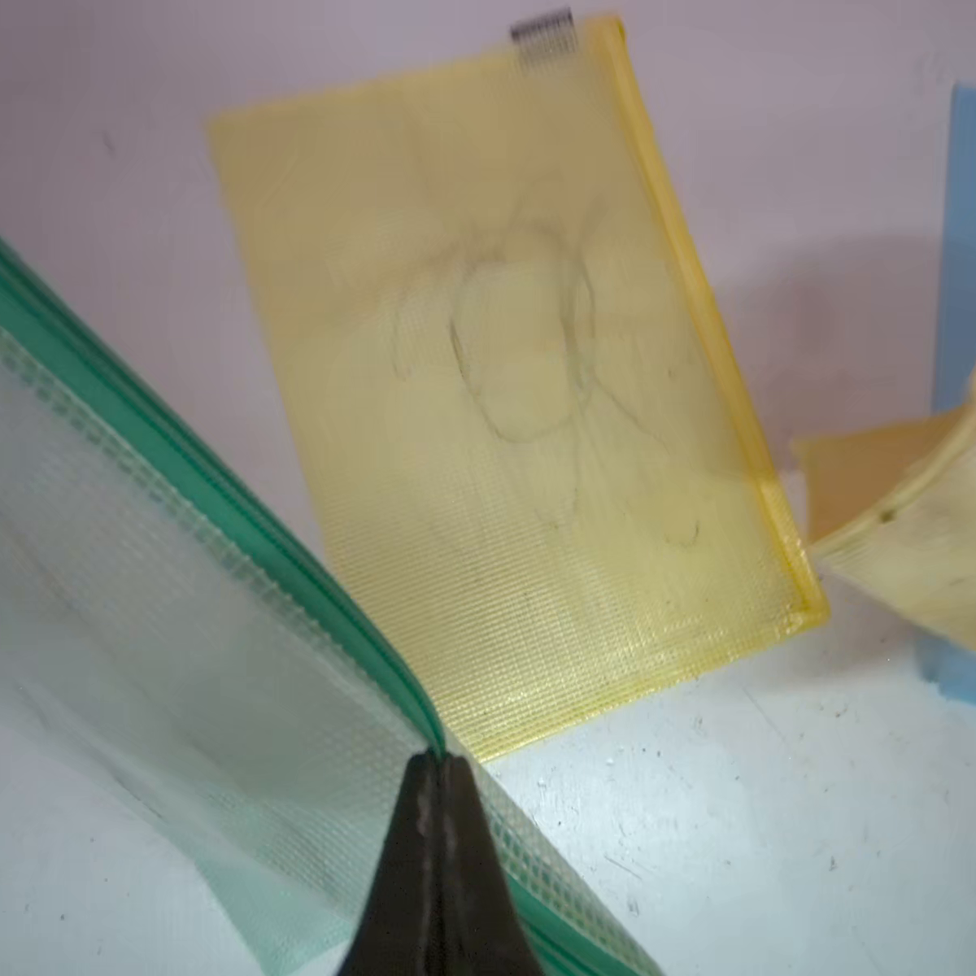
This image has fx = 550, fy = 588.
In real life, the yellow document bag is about 35.1 cm long.
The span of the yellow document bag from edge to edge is 24.8 cm.
